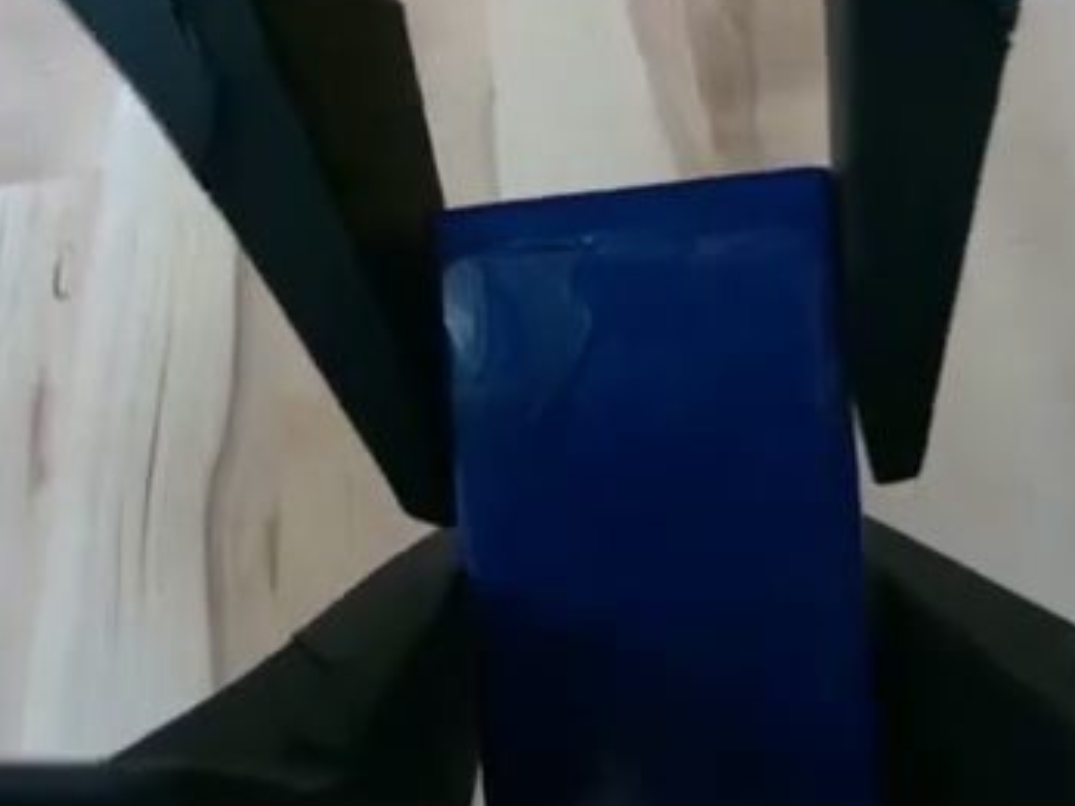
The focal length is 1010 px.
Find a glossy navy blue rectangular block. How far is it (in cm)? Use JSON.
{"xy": [661, 516], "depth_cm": 8.1}
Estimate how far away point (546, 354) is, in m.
0.083
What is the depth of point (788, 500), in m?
0.079
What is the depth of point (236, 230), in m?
0.081
